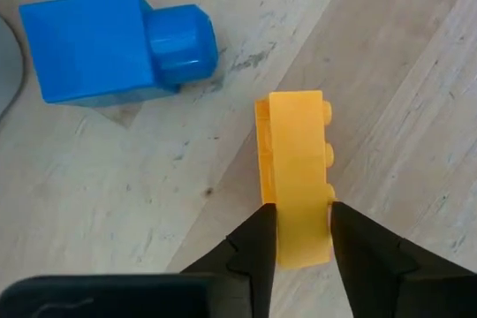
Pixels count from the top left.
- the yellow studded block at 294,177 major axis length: 6.4 centimeters.
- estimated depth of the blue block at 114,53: 9.4 centimeters.
